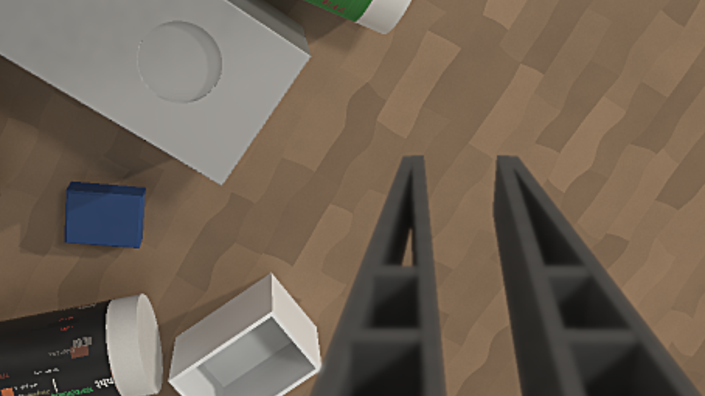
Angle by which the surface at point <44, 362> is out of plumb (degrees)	59 deg
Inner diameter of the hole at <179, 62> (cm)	3 centimetres
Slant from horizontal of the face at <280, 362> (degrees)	90 deg
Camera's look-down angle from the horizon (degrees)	68 deg
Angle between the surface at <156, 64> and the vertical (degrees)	90 deg
